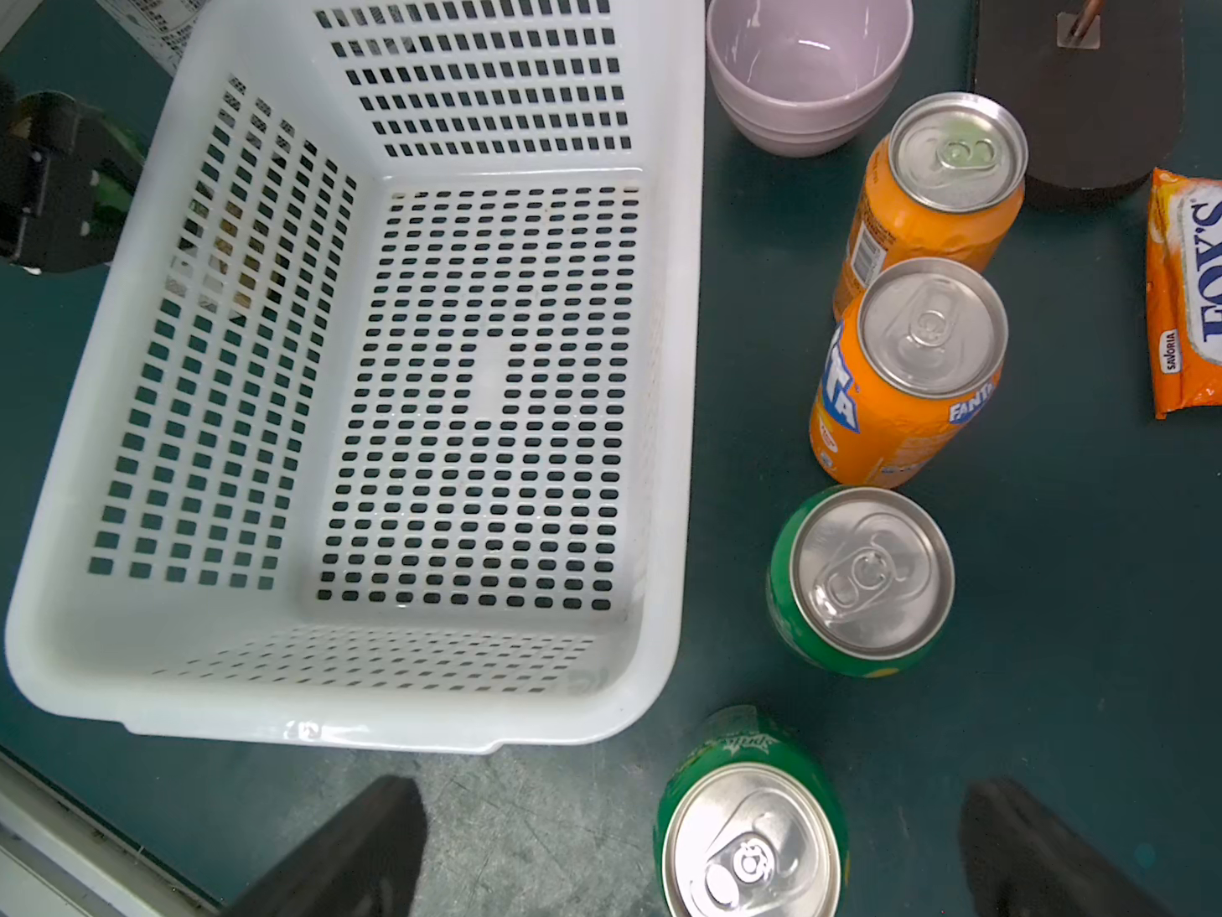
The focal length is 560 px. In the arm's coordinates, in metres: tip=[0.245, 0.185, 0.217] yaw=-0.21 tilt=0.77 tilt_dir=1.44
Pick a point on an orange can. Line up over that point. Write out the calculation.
Orange can: pixel (940, 200)
Going straight down, the gripper lands at: (701, 749)
Error right in the image ≈ 0.100 m
Error up in the image ≈ 0.200 m
Image right, in the arm's axes = (cos(yaw), sin(yaw)) = (cos(-0.21), sin(-0.21)) = (0.978, -0.208)
Image up, in the arm's axes = (-sin(yaw), cos(yaw)) = (0.208, 0.978)
Move = error right × image right + error up × image up = 0.100 × (0.978, -0.208) + 0.200 × (0.208, 0.978) = (0.139, 0.175) m
Target = tip + move = (0.245, 0.185) + (0.139, 0.175) = (0.384, 0.360) m
Length of the move = √(0.139² + 0.175²) = 0.223 m
Lined up to begin with (within 0.02 m)? 0.223 ≥ 0.02, so no
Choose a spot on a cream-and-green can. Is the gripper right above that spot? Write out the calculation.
Cream-and-green can: pixel (750, 836)
Going straight down, the gripper lands at: (701, 749)
Error right in the image ≈ 0.016 m
Error up in the image ≈ -0.022 m
Image right, in the arm's axes = (cos(yaw), sin(yaw)) = (cos(-0.21), sin(-0.21)) = (0.978, -0.208)
Image up, in the arm's axes = (-sin(yaw), cos(yaw)) = (0.208, 0.978)
Move = error right × image right + error up × image up = 0.016 × (0.978, -0.208) + (-0.022) × (0.208, 0.978) = (0.011, -0.025) m
Target = tip + move = (0.245, 0.185) + (0.011, -0.025) = (0.256, 0.160) m
Length of the move = √(0.011² + (-0.025)²) = 0.027 m
Lined up (within 0.02 m)? 0.027 ≥ 0.02, so no
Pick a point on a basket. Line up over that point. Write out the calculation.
Basket: pixel (359, 536)
Going straight down, the gripper lands at: (701, 749)
Error right in the image ≈ -0.206 m
Error up in the image ≈ 0.096 m
Image right, in the arm's axes = (cos(yaw), sin(yaw)) = (cos(-0.21), sin(-0.21)) = (0.978, -0.208)
Image up, in the arm's axes = (-sin(yaw), cos(yaw)) = (0.208, 0.978)
Move = error right × image right + error up × image up = -0.206 × (0.978, -0.208) + 0.096 × (0.208, 0.978) = (-0.181, 0.137) m
Target = tip + move = (0.245, 0.185) + (-0.181, 0.137) = (0.064, 0.322) m
Length of the move = √((-0.181)² + 0.137²) = 0.227 m
Lined up to begin with (within 0.02 m)? 0.227 ≥ 0.02, so no
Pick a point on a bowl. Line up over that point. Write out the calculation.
Bowl: pixel (806, 60)
Going straight down, the gripper lands at: (701, 749)
Error right in the image ≈ 0.067 m
Error up in the image ≈ 0.384 m
Image right, in the arm's axes = (cos(yaw), sin(yaw)) = (cos(-0.21), sin(-0.21)) = (0.978, -0.208)
Image up, in the arm's axes = (-sin(yaw), cos(yaw)) = (0.208, 0.978)
Move = error right × image right + error up × image up = 0.067 × (0.978, -0.208) + 0.384 × (0.208, 0.978) = (0.145, 0.362) m
Target = tip + move = (0.245, 0.185) + (0.145, 0.362) = (0.390, 0.547) m
Length of the move = √(0.145² + 0.362²) = 0.390 m
Lined up to begin with (within 0.02 m)? 0.390 ≥ 0.02, so no
